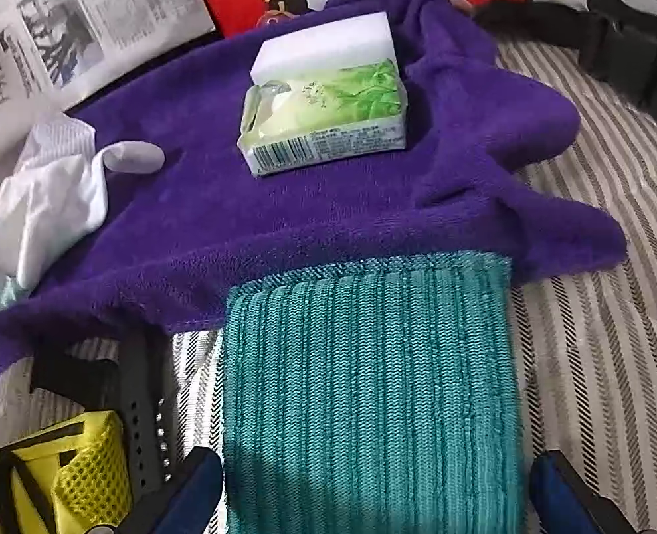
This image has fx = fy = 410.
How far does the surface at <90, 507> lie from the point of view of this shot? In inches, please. Roughly 4.5 inches from the viewpoint.
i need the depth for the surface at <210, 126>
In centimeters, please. 25.0 centimeters.
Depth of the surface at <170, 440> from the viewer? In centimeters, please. Approximately 14.1 centimeters.
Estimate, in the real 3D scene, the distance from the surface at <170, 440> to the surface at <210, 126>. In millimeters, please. Best guess: 193 millimeters.
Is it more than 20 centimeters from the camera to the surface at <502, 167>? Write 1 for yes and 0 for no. 0
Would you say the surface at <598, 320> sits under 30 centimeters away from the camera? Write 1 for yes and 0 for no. 1
